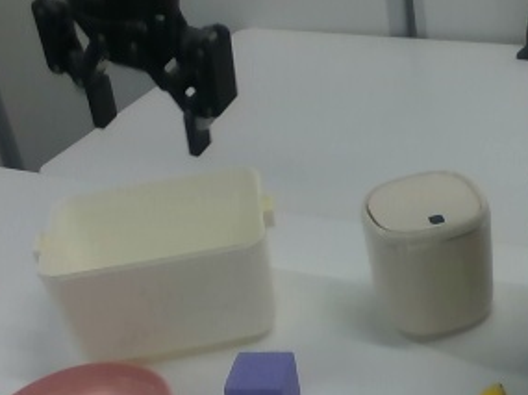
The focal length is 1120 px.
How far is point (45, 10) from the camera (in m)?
0.772
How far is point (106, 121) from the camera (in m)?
0.839
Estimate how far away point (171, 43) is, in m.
0.747
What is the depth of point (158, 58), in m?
0.761
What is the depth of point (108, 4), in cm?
71.2
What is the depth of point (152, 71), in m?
0.763
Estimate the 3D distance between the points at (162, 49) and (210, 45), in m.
0.037
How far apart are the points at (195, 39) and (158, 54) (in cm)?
3.1
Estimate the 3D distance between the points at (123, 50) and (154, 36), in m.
0.034
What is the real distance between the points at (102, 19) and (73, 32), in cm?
9.2
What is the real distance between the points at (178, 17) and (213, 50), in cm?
3.5
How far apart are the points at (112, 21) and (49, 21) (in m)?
0.082
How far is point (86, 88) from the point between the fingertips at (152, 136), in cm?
5.9
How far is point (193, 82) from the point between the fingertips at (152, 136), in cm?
6.6
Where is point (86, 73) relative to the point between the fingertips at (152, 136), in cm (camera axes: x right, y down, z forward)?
-4.0, -4.0, -3.5
